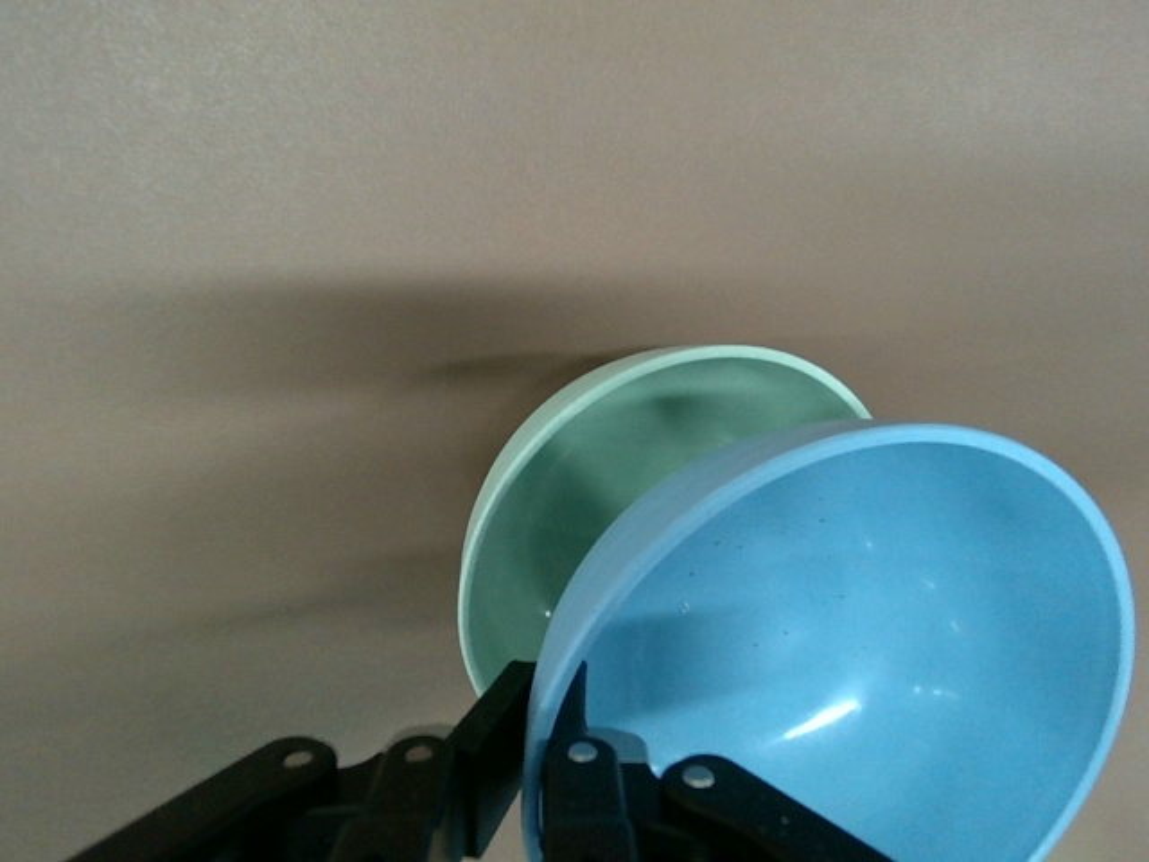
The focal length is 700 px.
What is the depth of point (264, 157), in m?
0.18
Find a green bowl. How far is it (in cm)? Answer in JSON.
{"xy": [649, 412], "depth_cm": 21.7}
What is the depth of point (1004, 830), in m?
0.15
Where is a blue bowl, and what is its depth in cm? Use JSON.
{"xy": [880, 615], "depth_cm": 16.3}
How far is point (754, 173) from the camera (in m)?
0.23
